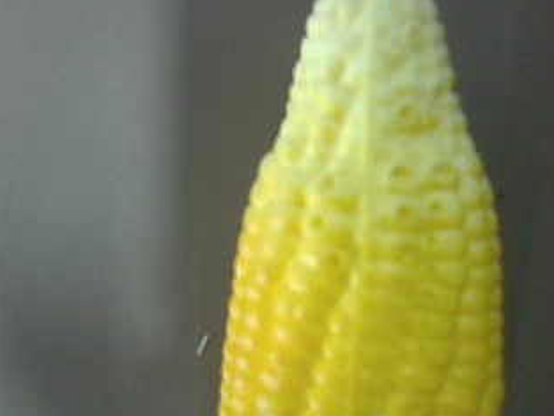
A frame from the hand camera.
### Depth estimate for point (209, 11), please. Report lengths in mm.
160 mm from the camera.

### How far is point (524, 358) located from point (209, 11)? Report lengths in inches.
Looks like 3.8 in.

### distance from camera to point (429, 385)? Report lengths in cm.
Maybe 12.1 cm.

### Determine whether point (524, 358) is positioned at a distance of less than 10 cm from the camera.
Nope

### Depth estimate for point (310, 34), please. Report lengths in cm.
Around 12.6 cm.

